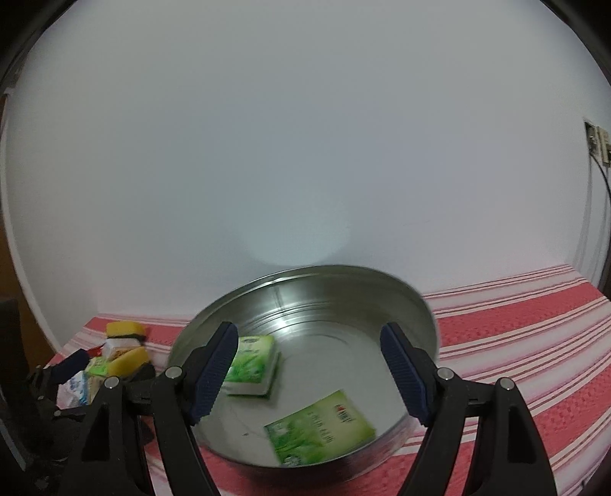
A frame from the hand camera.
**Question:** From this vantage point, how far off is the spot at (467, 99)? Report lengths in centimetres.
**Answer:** 17.6cm

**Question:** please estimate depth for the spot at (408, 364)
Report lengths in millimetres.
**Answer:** 76mm

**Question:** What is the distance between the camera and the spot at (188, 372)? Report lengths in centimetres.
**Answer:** 7.4cm

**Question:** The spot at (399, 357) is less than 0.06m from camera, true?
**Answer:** no

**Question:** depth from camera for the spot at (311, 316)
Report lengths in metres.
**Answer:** 0.301m

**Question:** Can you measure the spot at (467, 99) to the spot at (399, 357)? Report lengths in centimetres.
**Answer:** 29.3cm

